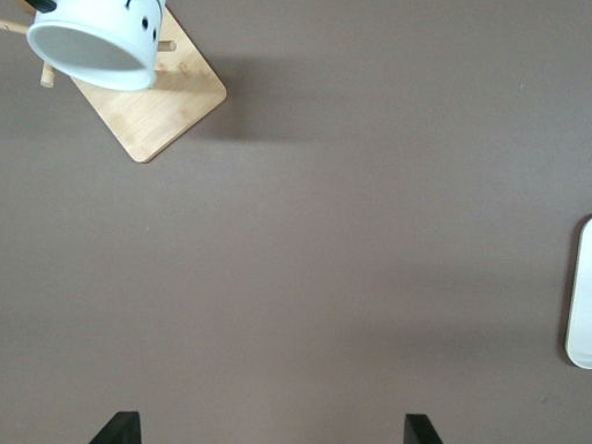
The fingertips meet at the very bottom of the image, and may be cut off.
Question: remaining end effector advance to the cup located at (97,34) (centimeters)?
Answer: 17.9 centimeters

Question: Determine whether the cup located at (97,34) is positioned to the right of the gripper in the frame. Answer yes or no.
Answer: no

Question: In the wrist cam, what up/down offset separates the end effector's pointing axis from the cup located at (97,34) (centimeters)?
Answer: 21.9 centimeters up

